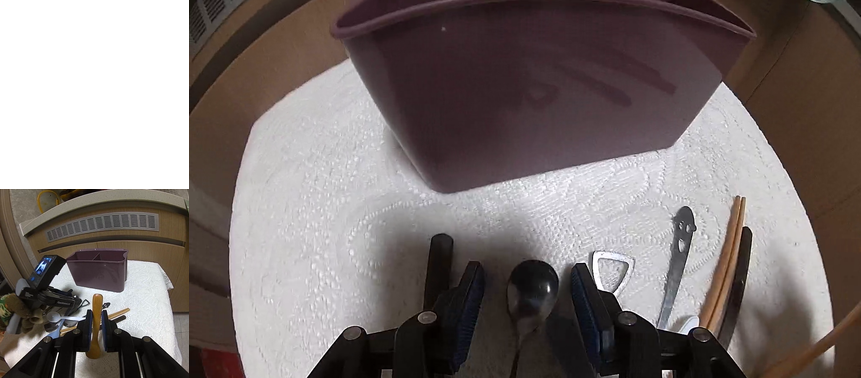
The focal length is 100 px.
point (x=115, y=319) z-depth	0.22 meters
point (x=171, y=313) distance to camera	0.19 meters
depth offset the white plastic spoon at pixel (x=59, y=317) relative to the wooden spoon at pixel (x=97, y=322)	0.12 meters
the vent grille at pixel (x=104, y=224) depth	0.36 meters
